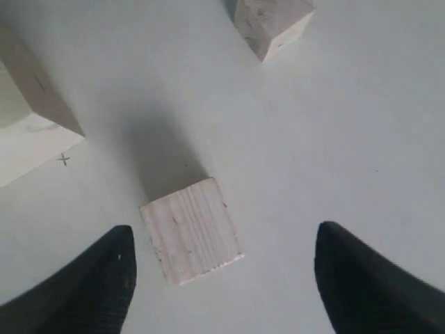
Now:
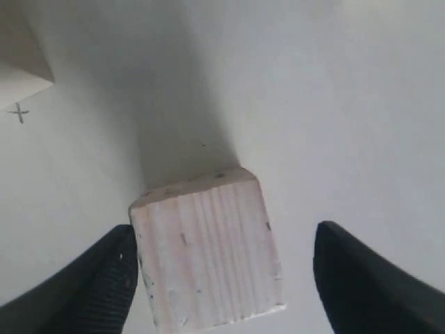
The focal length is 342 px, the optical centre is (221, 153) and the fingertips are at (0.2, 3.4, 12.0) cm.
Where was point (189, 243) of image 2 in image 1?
[178, 223]
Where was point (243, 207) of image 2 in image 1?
[207, 195]
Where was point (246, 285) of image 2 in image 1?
[217, 244]
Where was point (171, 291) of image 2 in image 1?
[172, 254]
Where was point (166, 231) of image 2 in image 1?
[163, 217]
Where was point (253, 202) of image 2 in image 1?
[213, 191]
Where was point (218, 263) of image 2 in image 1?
[198, 232]
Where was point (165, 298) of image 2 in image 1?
[169, 259]
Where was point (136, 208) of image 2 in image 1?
[143, 206]
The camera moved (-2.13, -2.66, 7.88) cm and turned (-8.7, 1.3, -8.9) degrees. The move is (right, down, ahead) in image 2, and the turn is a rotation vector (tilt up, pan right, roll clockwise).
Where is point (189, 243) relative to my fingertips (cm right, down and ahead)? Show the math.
Match in image 1: (178, 223)
Lens distortion: small
Without the rotation = (178, 223) rotated by (8.7, -1.3, 8.9) degrees = (165, 163)
Shift in y = 163 − 243 = -80 px
Pixels from centre = 163 − 153 = 10 px
Depth = (focal length × move down − pixels from centre × move ahead) / shift = (342 × (-2.66) − 10 × 7.88) / (-80) = (-909.72 − 78.8) / (-80) = -988.52 / (-80) = 12.4 cm
Right of the camera = (x − centre x) × depth / focal length = (189 − 221) × 12.4 / 342 = -1.2 cm
Down from the camera = (y − centre y) × depth / focal length = (243 − 153) × 12.4 / 342 = 3.3 cm
From the fingertips = (right, down, depth) − fingertips = (-1.2, 3.3, 12.4) − (0.2, 3.4, 12.0) = (-1.4, -0.1, 0.4) cm
If I closed now, would that point be between the fingertips? yes
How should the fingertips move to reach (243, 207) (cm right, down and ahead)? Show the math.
Match in image 1: (207, 195)
Lens distortion: small
Without the rotation = (207, 195) rotated by (8.7, -1.3, 8.9) degrees = (197, 140)
Shift in y = 140 − 207 = -67 px
Pixels from centre = 140 − 153 = -13 px
Depth = (focal length × move down − pixels from centre × move ahead) / shift = (342 × (-2.66) − (-13) × 7.88) / (-67) = (-909.72 − (-102.44)) / (-67) = -807.28 / (-67) = 12.0 cm
Right of the camera = (x − centre x) × depth / focal length = (243 − 221) × 12.0 / 342 = 0.8 cm
Down from the camera = (y − centre y) × depth / focal length = (207 − 153) × 12.0 / 342 = 1.9 cm
From the fingertips = (right, down, depth) − fingertips = (0.8, 1.9, 12.0) − (0.2, 3.4, 12.0) = (0.6, -1.5, 0.0) cm
If I closed now, would that point be between the fingertips? maybe
